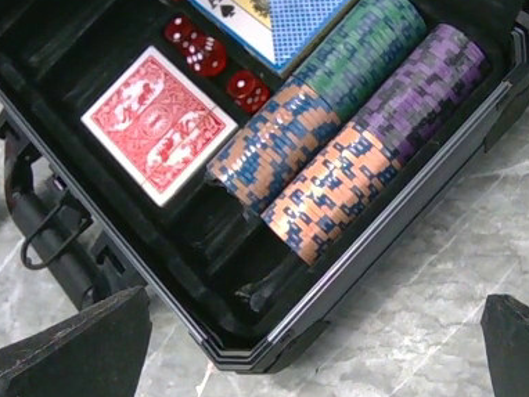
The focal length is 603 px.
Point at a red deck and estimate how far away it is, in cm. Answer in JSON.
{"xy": [158, 123], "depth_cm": 35.8}
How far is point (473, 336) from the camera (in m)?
0.300
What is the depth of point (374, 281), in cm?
32.3
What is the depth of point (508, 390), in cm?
12.7
